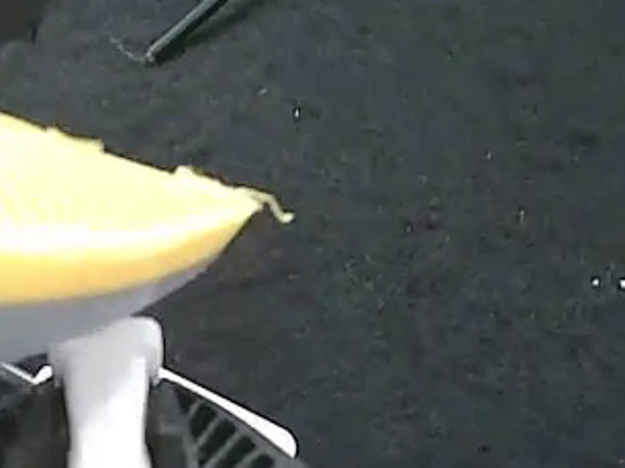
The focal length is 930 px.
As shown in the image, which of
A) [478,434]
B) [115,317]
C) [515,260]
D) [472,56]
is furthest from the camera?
[472,56]

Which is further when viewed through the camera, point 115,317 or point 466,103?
point 466,103

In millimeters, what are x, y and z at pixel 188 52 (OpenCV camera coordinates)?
(-33, -48, 246)

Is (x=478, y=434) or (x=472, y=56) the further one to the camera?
(x=472, y=56)

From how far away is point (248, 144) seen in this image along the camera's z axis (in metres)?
0.238

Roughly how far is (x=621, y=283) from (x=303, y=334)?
0.266ft

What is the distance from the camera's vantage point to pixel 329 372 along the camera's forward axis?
218mm

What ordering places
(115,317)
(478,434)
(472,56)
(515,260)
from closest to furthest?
(115,317) < (478,434) < (515,260) < (472,56)

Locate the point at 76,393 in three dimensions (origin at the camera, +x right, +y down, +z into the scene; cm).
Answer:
(-3.0, 2.0, 11.5)

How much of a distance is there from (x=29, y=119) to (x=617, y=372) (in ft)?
0.511

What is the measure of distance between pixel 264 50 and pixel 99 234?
16.5 cm

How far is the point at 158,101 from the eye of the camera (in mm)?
238

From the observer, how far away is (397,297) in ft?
0.753

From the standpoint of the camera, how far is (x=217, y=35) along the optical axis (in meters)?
0.250

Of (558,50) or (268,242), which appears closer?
(268,242)

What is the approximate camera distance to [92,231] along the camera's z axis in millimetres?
92

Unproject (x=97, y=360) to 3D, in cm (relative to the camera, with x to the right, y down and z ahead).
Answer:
(-2.8, 1.6, 11.7)

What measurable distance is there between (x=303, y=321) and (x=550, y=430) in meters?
0.061

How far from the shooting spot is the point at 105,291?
0.308 ft

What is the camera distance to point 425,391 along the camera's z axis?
221 mm

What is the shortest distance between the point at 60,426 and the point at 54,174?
0.038 m

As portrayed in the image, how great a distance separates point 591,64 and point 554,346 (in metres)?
0.083

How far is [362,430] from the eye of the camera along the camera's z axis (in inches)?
8.43
